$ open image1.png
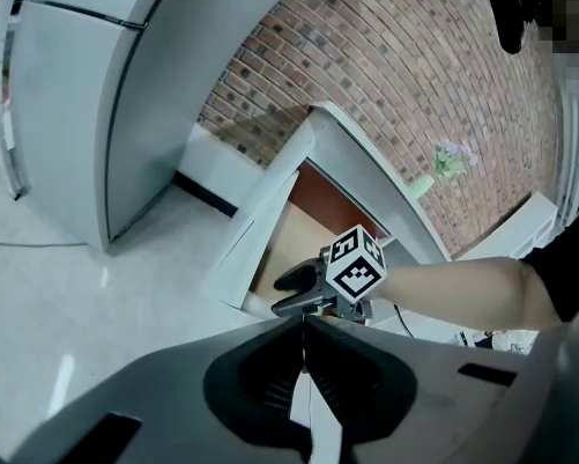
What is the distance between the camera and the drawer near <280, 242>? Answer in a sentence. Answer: That's 40.5 centimetres.
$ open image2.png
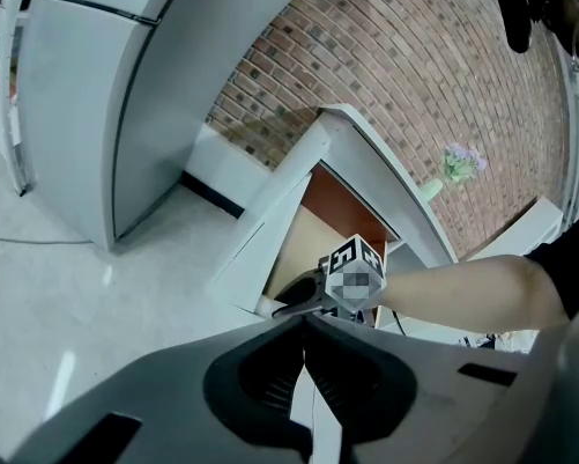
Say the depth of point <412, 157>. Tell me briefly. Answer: 79.9 centimetres, roughly.
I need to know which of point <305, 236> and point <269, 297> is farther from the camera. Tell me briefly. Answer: Point <305, 236>.
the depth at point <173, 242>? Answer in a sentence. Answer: It's about 73.6 centimetres away.
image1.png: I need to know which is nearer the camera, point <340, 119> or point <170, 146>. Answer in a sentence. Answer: Point <340, 119> is nearer the lens.
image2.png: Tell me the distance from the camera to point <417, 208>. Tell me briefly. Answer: Close to 33.8 centimetres.
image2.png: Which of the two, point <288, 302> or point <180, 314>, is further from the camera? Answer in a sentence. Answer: The more distant is point <180, 314>.
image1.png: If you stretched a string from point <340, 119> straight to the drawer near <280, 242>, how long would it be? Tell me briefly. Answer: Around 28.0 centimetres.
